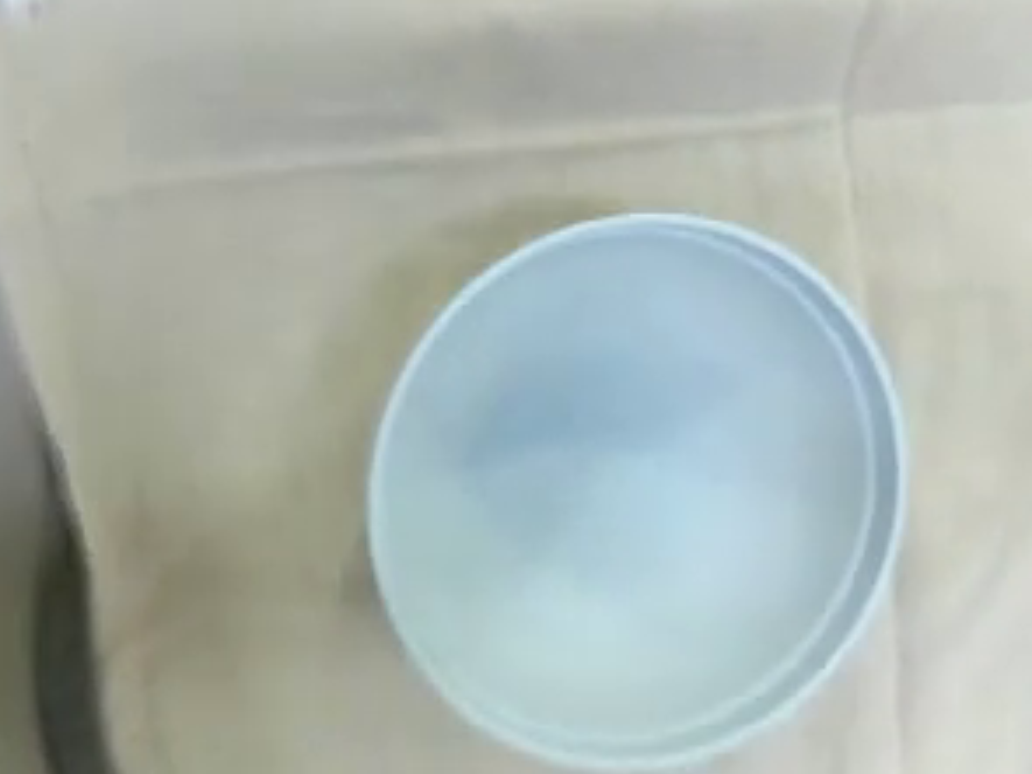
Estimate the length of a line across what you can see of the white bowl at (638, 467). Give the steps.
True size ≈ 12.2 cm
Edge pixels: (636, 215), (636, 768)
Size in pixels = 768 − 215 = 553 px
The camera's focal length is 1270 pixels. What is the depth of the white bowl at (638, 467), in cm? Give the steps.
Depth = focal length × true size / size in pixels = 1270 × 12.2 / 553 = 28.0 cm
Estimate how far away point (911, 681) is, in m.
0.325
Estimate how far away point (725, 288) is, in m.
0.278
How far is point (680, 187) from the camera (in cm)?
29.5
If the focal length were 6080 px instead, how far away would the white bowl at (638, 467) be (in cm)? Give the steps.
Depth = focal length × true size / size in pixels = 6080 × 12.2 / 553 = 134.1 cm
